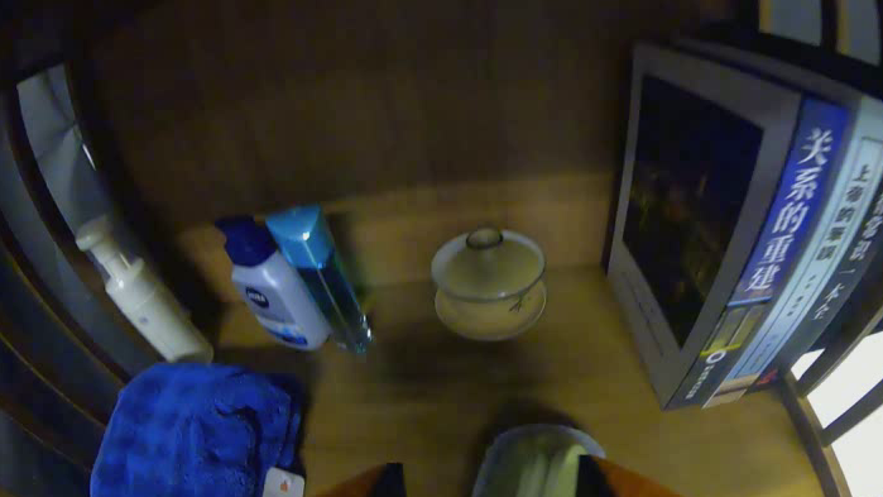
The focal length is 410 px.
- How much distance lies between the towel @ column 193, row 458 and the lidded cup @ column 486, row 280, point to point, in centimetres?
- 24.2 cm
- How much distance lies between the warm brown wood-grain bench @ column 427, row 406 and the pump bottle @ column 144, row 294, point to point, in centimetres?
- 25.9 cm
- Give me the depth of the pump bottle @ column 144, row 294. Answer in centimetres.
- 25.1 cm
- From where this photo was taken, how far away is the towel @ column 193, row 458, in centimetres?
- 18.8 cm
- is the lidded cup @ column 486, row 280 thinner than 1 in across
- no
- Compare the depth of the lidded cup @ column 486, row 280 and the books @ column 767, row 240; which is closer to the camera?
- the books
